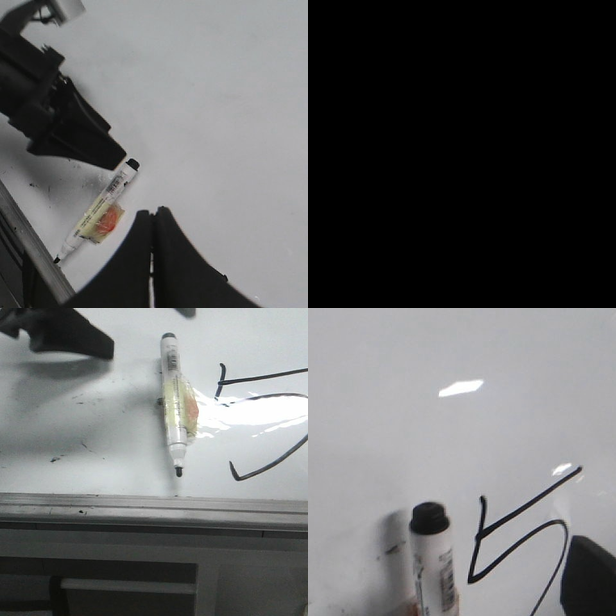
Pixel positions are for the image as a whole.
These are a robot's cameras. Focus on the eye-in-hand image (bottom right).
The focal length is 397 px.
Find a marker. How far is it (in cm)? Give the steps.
Pixel: (435, 577)
Edge pixels: (414, 582), (453, 578)
Apparent size = √((453 - 414)² + (582 - 578)²) = 39 px
Actual size ≈ 1.6 cm
Depth = focal length × actual size / apparent size = 397 × 1.6 / 39 = 16.3 cm
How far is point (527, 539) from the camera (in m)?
0.24
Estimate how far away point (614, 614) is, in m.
0.09
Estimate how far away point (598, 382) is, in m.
0.24
